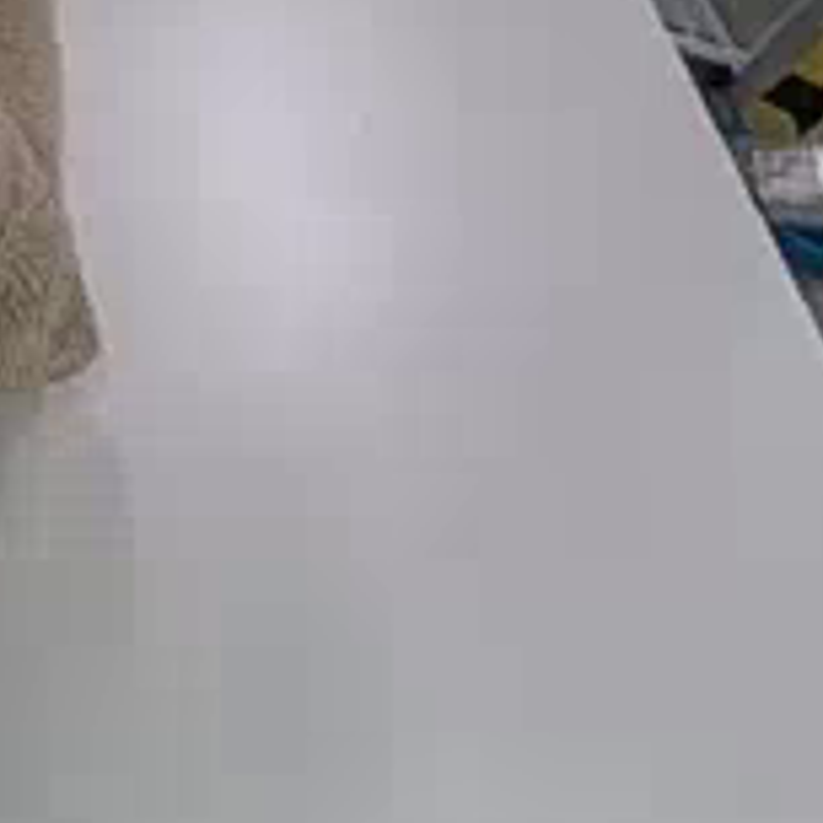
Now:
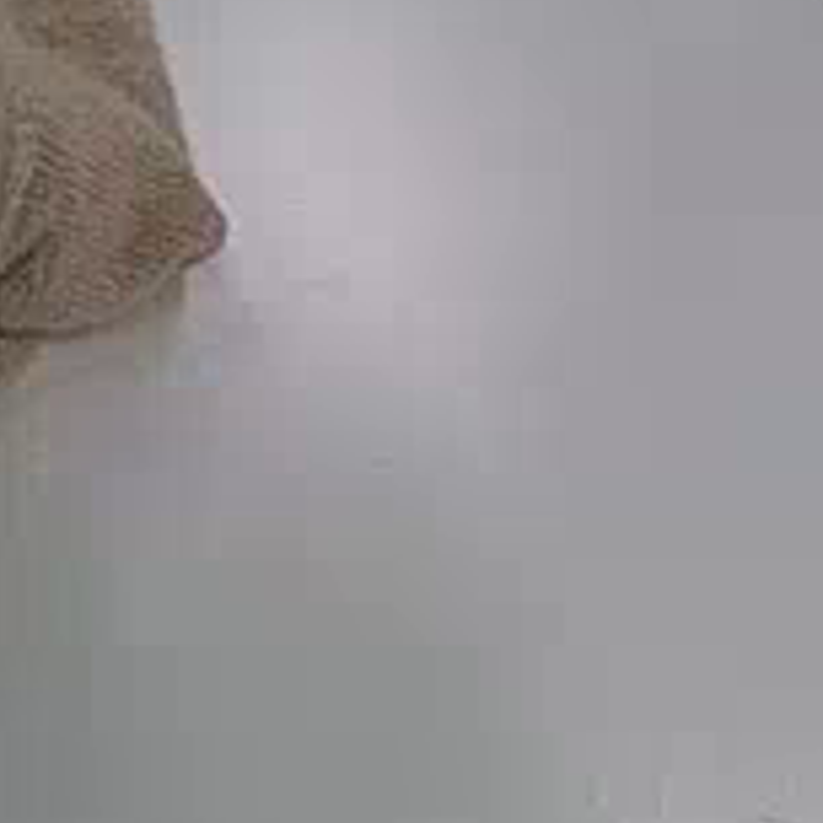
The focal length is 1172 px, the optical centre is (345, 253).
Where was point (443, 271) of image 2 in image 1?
[260, 407]
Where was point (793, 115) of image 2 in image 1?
[656, 286]
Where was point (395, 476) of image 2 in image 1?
[153, 613]
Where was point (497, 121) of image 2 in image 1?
[359, 255]
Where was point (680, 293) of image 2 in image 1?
[489, 459]
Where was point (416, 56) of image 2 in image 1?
[297, 176]
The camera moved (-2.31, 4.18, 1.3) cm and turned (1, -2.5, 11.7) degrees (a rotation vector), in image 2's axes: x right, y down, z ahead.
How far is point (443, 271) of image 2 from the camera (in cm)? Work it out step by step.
In image 1: (260, 407)
Lens distortion: small
Without the rotation = (260, 407) rotated by (-1, 2.5, -11.7) degrees = (346, 436)
Parallax in y = 436 - 271 = 165 px
Pixels from centre = 436 - 253 = 183 px
Depth = (focal length * move down - pixels from centre * move ahead) / parallax = (1172 * 4.18 - 183 * 1.3) / 165 = (4898.96 - 237.9) / 165 = 4661.06 / 165 = 28.2 cm
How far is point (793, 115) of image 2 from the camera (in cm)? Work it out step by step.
In image 1: (656, 286)
Lens distortion: small
Without the rotation = (656, 286) rotated by (-1, 2.5, -11.7) degrees = (713, 237)
Parallax in y = 237 - 115 = 122 px
Pixels from centre = 237 - 253 = -16 px
Depth = (focal length * move down - pixels from centre * move ahead) / parallax = (1172 * 4.18 - (-16) * 1.3) / 122 = (4898.96 - (-20.8)) / 122 = 4919.76 / 122 = 40.3 cm
